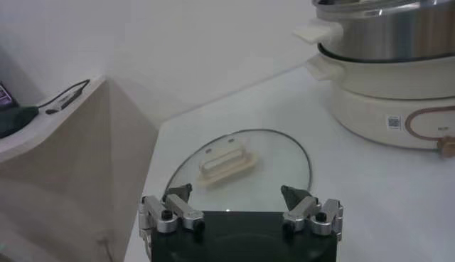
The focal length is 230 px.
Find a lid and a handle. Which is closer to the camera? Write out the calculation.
Lid: at (254, 160), depth ≈ 40.2 cm
Handle: at (320, 31), depth ≈ 31.5 cm
Depths: 31.5 < 40.2
Closer: handle
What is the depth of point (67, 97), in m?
0.496
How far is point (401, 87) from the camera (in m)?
0.292
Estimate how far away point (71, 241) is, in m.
1.008
